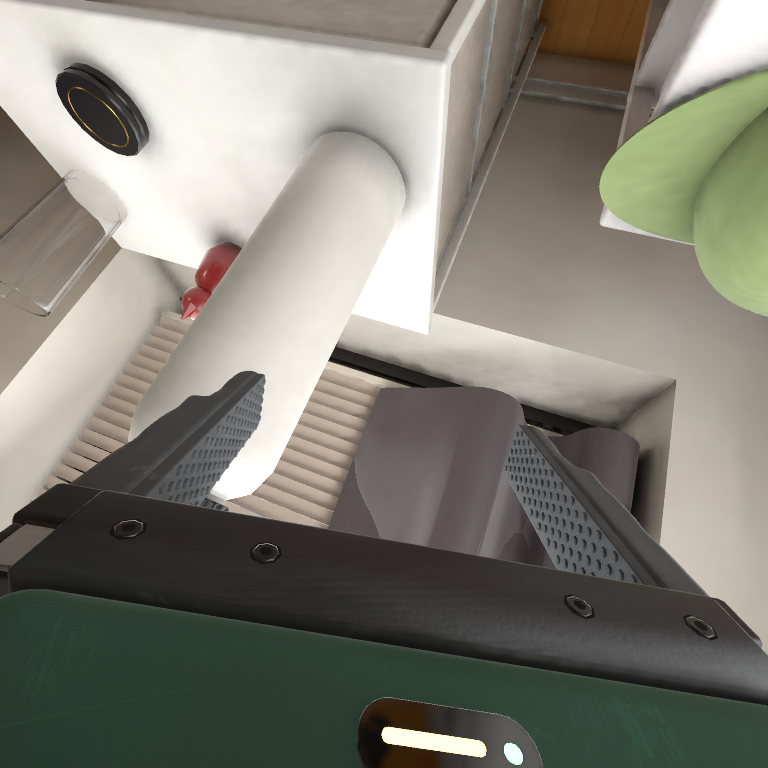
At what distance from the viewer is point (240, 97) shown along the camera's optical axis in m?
0.33

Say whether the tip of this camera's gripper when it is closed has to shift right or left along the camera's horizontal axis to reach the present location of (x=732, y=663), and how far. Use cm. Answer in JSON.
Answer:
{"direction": "right", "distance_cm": 5.0}

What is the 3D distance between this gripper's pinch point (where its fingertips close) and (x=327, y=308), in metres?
0.12

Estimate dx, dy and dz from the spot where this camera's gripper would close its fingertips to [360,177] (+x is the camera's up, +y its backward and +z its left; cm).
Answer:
(16.4, -11.4, 1.9)

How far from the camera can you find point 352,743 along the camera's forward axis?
0.136 ft

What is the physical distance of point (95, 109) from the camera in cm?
37.0

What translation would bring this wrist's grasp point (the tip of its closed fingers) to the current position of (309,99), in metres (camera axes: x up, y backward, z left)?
(0.225, -0.121, 0.056)

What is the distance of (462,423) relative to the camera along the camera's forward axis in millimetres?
556

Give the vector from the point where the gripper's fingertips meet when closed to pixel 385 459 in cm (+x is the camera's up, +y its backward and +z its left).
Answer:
(-9.2, -42.9, 0.0)

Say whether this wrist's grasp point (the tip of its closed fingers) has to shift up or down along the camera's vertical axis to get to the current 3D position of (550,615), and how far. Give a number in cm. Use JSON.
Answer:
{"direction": "down", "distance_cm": 1.8}

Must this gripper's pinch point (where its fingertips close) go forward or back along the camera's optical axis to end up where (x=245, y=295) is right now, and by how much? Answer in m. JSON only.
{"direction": "forward", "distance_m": 0.065}

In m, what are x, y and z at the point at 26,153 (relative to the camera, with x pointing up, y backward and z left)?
(0.451, -0.824, 0.700)

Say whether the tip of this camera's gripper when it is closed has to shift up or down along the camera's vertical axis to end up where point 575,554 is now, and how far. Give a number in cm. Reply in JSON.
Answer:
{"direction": "down", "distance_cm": 3.2}

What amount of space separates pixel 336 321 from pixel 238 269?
0.226ft

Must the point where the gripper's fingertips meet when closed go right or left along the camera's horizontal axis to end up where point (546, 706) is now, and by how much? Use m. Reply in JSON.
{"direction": "right", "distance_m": 0.017}

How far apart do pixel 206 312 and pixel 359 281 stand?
0.10m

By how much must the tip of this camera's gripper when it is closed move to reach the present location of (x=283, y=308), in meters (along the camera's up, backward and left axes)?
(0.063, -0.067, 0.062)

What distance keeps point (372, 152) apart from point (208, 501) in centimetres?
26.2

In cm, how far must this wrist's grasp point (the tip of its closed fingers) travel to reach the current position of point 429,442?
41.0

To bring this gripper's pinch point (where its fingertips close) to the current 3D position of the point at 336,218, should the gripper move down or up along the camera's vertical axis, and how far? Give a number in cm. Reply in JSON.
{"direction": "up", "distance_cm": 12.9}
